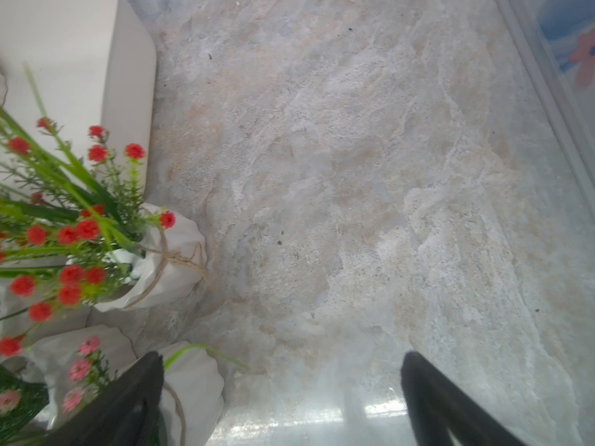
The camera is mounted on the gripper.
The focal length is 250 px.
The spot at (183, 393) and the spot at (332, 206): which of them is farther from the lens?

The spot at (332, 206)

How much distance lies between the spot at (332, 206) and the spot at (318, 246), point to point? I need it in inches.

Approx. 1.8 inches

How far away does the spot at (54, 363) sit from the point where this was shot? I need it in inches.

Approx. 8.4 inches

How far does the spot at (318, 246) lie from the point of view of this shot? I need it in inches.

Approx. 10.9 inches

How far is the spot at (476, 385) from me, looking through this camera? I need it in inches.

Approx. 9.4 inches

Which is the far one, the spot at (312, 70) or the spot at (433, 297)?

The spot at (312, 70)

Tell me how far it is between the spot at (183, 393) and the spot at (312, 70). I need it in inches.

Approx. 13.5 inches

